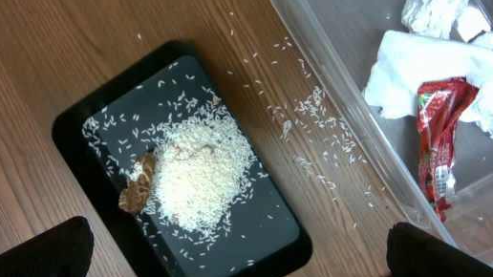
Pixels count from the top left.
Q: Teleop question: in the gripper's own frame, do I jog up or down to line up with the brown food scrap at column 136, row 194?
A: In the end effector's frame, pointing straight at the brown food scrap at column 136, row 194 requires the gripper to move down.
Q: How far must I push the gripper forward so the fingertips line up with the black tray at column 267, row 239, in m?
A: Still 0.195 metres.
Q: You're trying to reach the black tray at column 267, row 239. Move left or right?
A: The answer is right.
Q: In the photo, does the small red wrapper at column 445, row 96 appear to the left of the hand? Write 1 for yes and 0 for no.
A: 0
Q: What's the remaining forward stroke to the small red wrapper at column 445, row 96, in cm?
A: 20.7 centimetres.
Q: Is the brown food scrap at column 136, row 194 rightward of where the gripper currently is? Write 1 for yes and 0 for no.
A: 0
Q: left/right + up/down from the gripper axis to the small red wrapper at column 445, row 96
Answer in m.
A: Move the gripper 0.195 metres to the right and 0.033 metres down.
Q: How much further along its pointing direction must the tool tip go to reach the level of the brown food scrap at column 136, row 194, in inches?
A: Still 8.2 inches.
